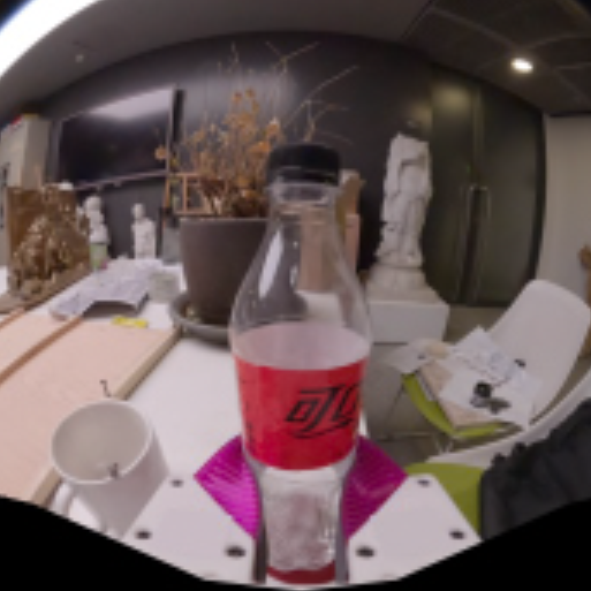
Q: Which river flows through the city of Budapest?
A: The Danube
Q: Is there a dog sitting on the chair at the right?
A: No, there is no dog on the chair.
Q: How far does the point at (x=174, y=388) lie from the point of view of this shot? Use a full sentence.
A: In this image, the depth of the point at (x=174, y=388) is roughly 367 mm.
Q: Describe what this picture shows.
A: A wide-angle view of a cluttered room shows a clear plastic bottle with a red label and black cap between purple gripper fingers, with a white mug, a potted dried plant, white statues and a chair around it.
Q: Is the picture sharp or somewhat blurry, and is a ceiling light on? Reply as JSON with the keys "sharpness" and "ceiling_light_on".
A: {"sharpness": "somewhat blurry", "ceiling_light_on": true}
